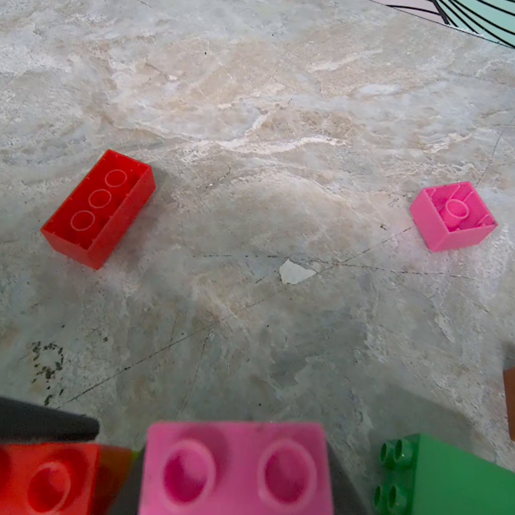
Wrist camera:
Suppose a detector swapped the horizontal pixel positions of the green brick @ (447, 493) and the red lego brick @ (85, 229), with x growing rightward. Would the x-value it gives the green brick @ (447, 493) be too large or too small? -> too small
Would tapping the red lego brick @ (85, 229) from the right move it closer to the middle of the image? -> no
Viewed in portrait after a clockwise quarter-turn, does the green brick @ (447, 493) lie toward the top or bottom? -> bottom
If the two were slid sideways, each keeping its distance from the camera, until they overlapped in the picture, which of the green brick @ (447, 493) or the red lego brick @ (85, 229) would be partly hidden? -> the red lego brick
